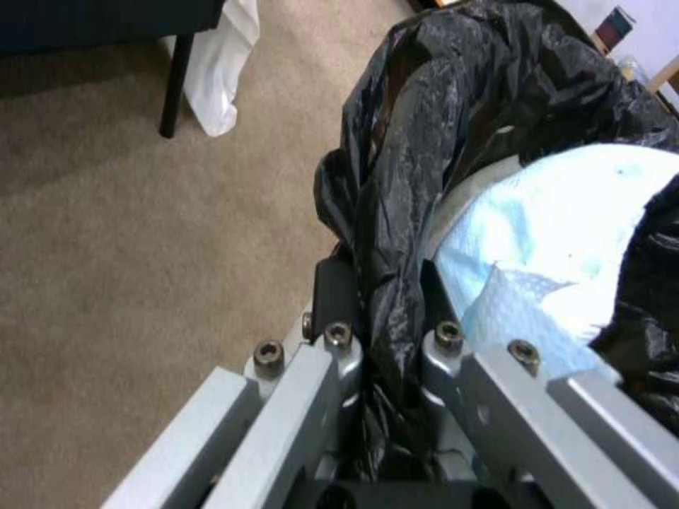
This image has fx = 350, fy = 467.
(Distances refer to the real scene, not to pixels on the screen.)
need distance the spot at (42, 63) to the spot at (233, 174)
=> Looks like 331 mm.
Guess how far the spot at (25, 454) is from the lens.
=> 377 mm or so.
Depth comparison between the spot at (111, 412) and the spot at (106, 107): which is farther?
=> That would be the spot at (106, 107).
